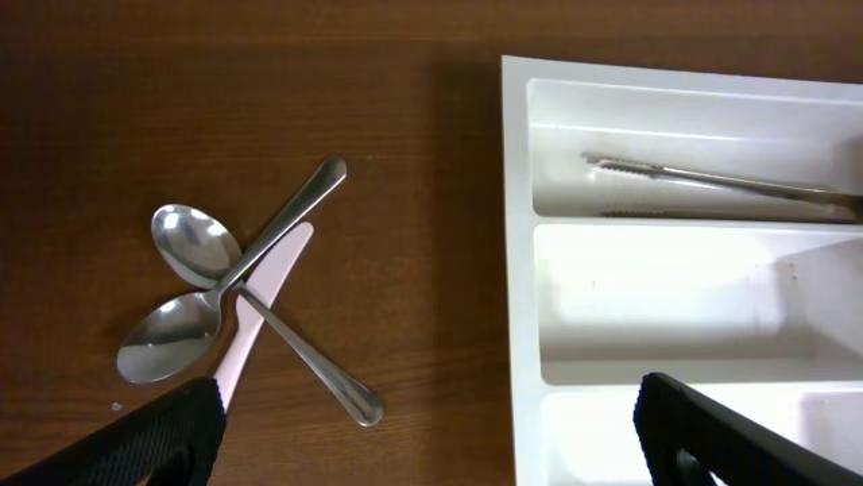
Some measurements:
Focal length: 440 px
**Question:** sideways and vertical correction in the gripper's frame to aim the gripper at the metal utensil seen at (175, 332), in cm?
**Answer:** left by 15.9 cm, down by 9.5 cm

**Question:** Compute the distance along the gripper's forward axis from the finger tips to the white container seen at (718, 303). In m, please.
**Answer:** 0.203 m

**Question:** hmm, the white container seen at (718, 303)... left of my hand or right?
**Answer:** right

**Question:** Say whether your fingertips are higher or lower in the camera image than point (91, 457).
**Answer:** higher

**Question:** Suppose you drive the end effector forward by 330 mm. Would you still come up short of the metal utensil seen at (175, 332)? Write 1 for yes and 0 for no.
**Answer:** 0

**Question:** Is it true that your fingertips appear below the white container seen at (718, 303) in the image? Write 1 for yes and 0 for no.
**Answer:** 1

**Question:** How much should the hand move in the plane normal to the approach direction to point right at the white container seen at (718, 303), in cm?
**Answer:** right by 21.4 cm, down by 11.1 cm

